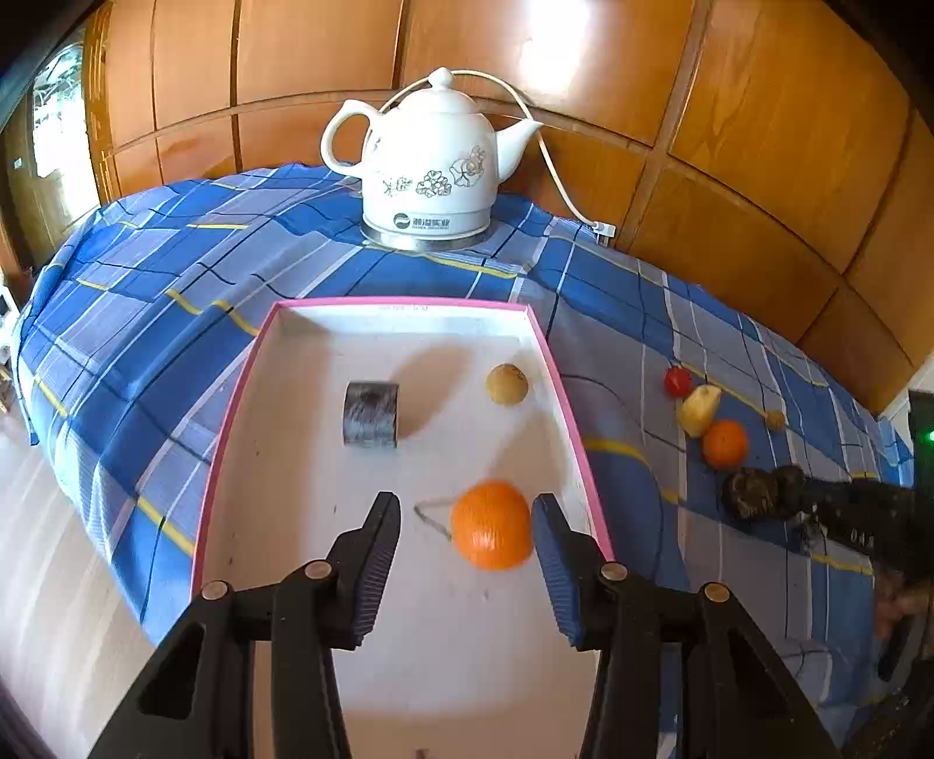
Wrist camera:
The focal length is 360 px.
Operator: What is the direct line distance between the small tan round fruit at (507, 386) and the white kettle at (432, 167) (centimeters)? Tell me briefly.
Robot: Roughly 23 centimeters.
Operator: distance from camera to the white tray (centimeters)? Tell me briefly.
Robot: Approximately 13 centimeters.
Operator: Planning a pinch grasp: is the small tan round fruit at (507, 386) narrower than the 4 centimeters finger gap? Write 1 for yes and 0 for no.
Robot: 1
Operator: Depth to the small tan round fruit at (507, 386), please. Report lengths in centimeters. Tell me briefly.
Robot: About 21 centimeters.
